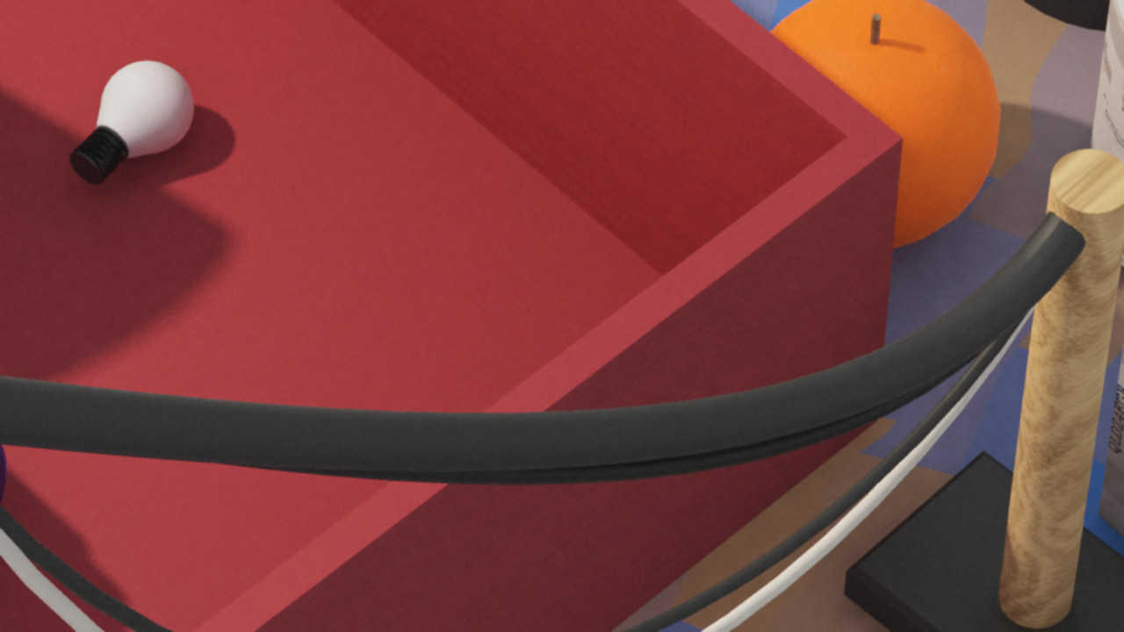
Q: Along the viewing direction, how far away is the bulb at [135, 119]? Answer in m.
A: around 1.44 m
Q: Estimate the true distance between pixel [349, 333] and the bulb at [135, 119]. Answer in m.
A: around 0.08 m
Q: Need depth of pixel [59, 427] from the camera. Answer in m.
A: around 0.91 m
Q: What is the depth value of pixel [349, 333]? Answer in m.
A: around 1.42 m
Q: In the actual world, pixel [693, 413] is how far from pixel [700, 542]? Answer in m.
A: around 0.25 m
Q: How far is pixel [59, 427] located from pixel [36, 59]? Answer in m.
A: around 0.57 m
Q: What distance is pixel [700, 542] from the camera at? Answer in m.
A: around 1.37 m
